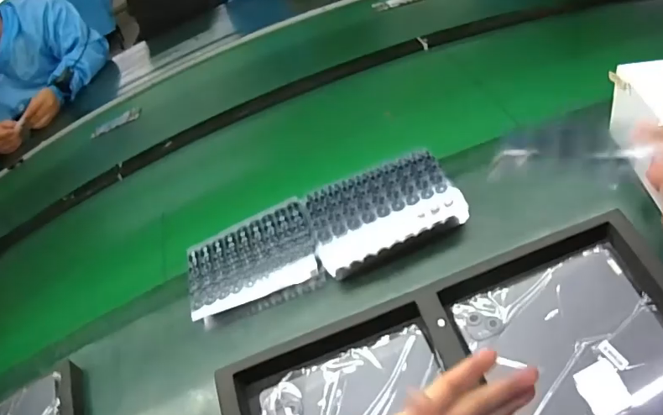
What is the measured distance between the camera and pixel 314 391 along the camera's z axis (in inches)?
17.38

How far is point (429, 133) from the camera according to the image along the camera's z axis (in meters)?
0.689

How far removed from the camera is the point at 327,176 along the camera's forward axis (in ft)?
2.298

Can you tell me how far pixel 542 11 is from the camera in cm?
83.9

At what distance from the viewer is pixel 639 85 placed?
481 millimetres

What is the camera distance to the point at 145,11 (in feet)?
4.729

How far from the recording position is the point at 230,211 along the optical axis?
0.710 meters

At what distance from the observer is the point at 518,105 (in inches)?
26.71
